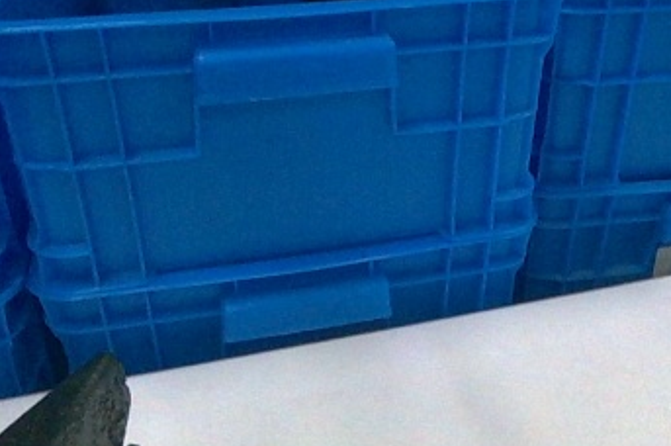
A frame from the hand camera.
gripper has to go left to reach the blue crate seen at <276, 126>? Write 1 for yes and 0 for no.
1
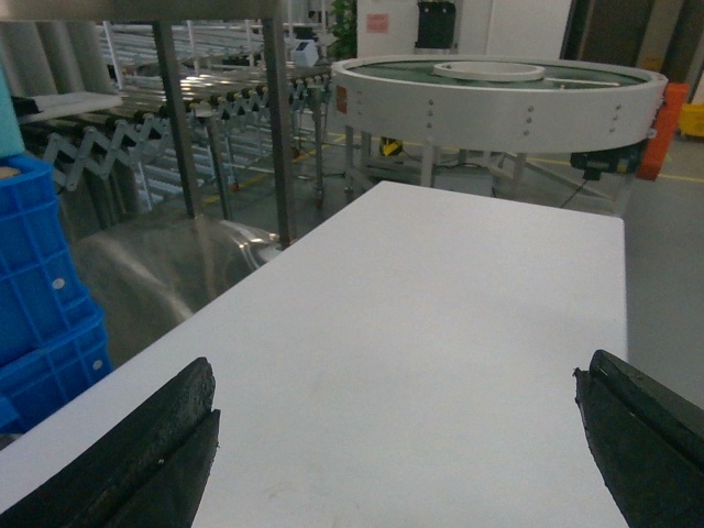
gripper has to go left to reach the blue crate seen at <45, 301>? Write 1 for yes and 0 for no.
1
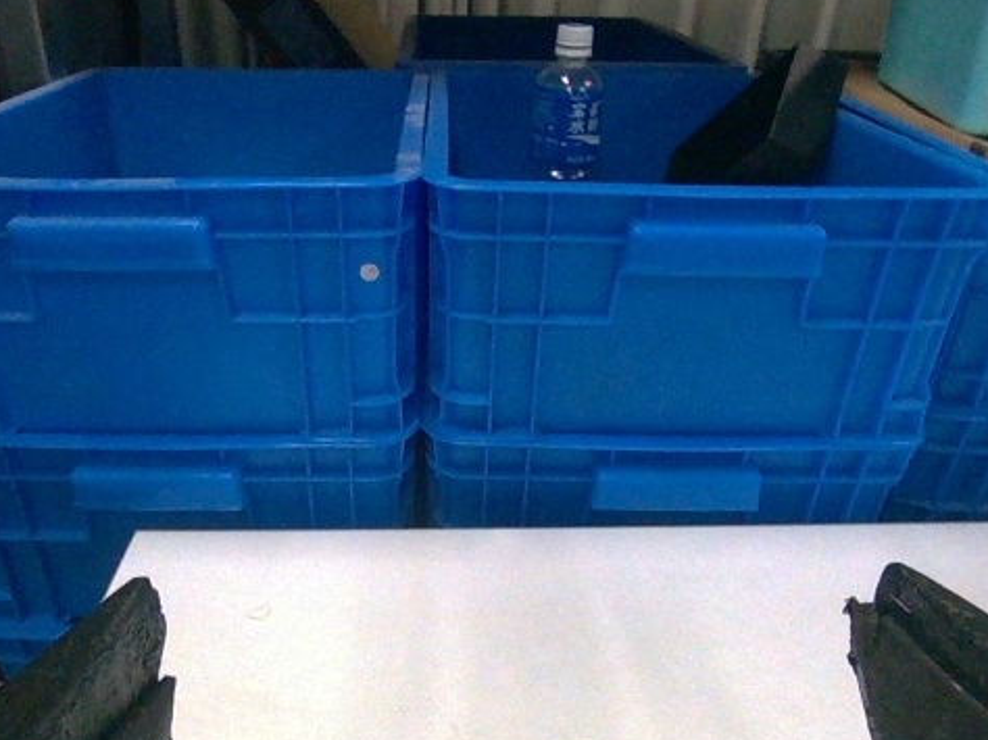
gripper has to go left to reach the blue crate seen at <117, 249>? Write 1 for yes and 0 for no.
1
